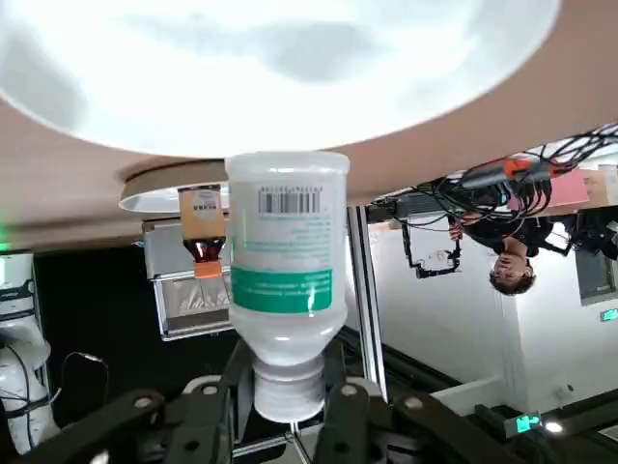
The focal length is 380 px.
[request] will need to grip the hydrogen peroxide at (x=288, y=262), how wide is it
[reply] 4.1 centimeters
[request] Who's farther from the camera here, the hydrogen peroxide at (x=288, y=262) or the white plate at (x=280, y=69)?
[reply] the white plate
[request] From end to end, how long is the hydrogen peroxide at (x=288, y=262)?
[reply] 9.9 centimeters
